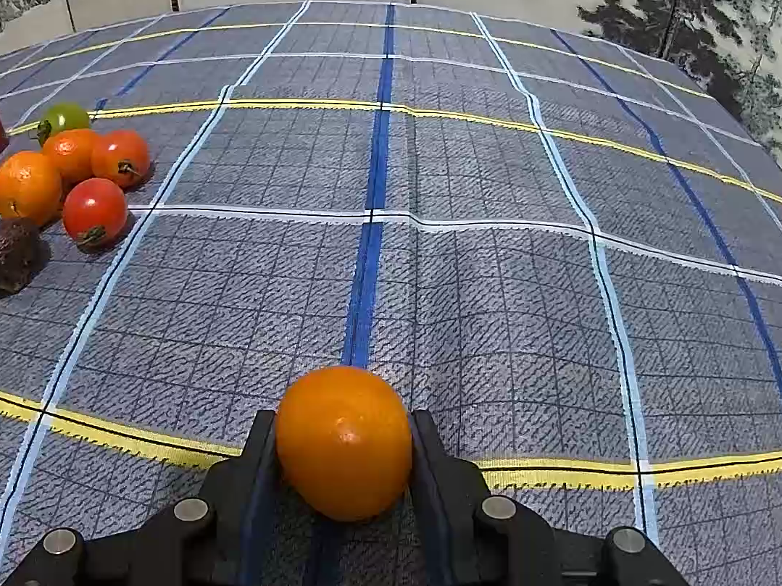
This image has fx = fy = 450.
- Tell me how wide the small orange at <343, 441> is. [millimetres]
- 32mm
- Which of the two, the blue plaid cloth at <490, 269> or the small orange at <343, 441>, is further from the camera?
- the blue plaid cloth
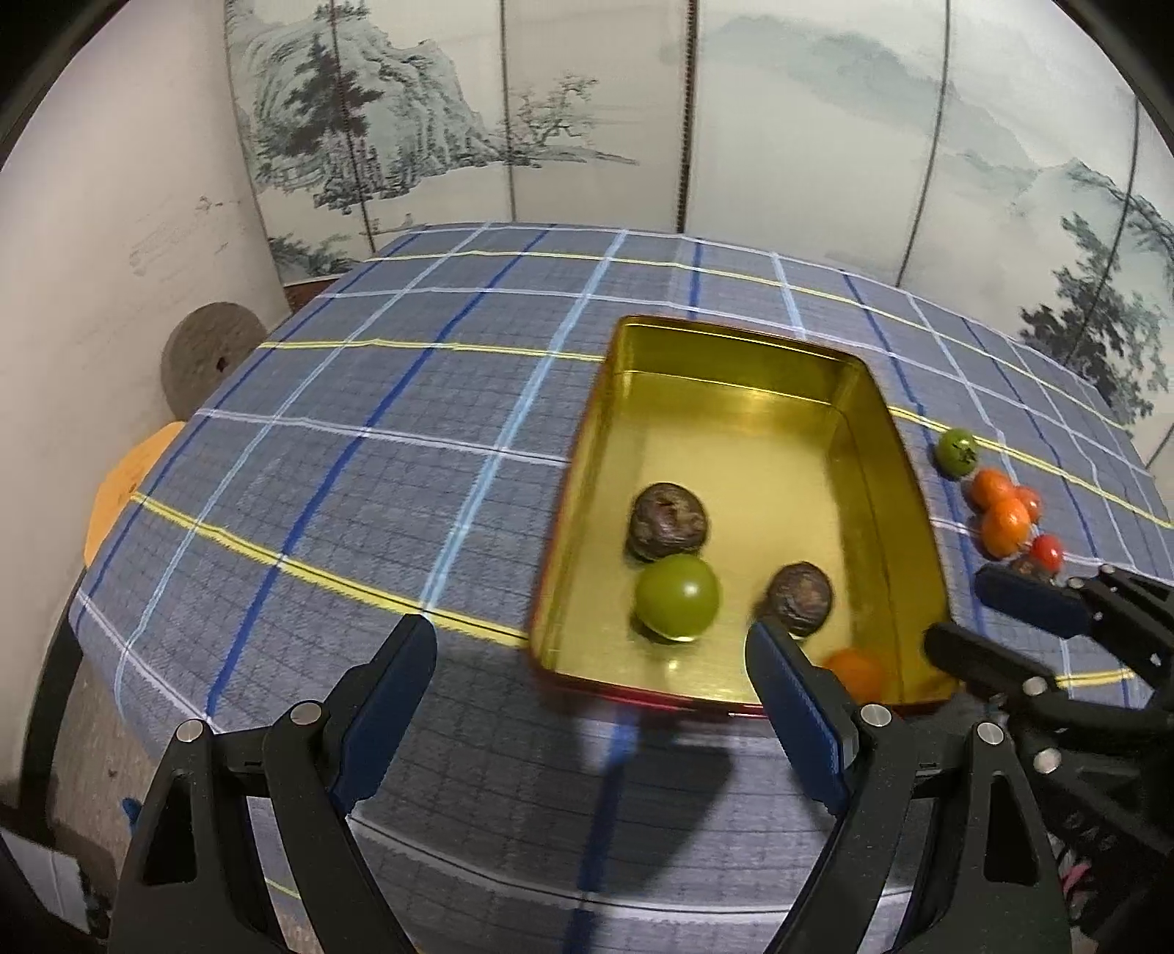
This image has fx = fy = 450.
- Tell me how wide the green fruit at <677, 597> is. [millimetres]
- 36mm
- Which of the two, the blurred orange fruit at <854, 671> or the gold tin at <734, 333>, is further from the camera?
- the gold tin
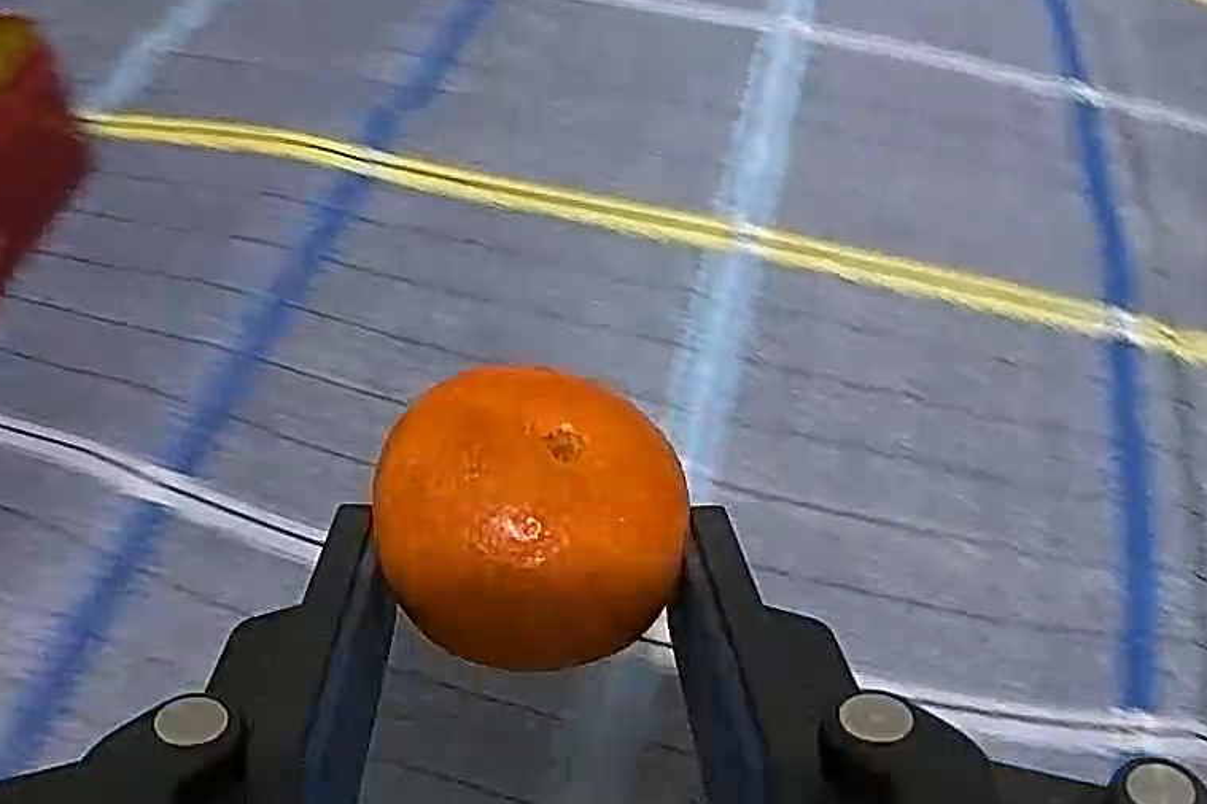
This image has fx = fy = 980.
- Tell me how wide the orange mandarin at <531, 518> is. [millimetres]
- 35mm
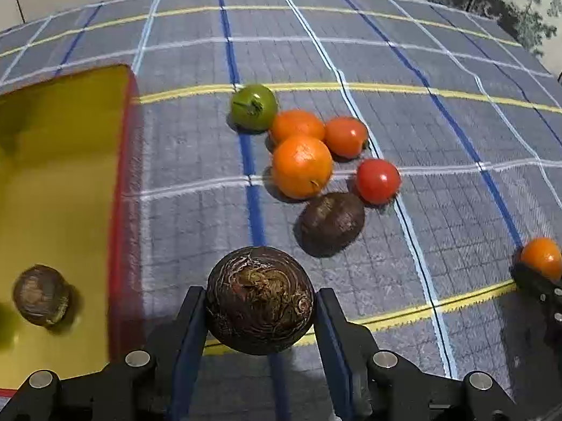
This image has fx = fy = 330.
- Tell me how wide the dark brown wrinkled fruit at <260, 299> is. [millimetres]
- 37mm
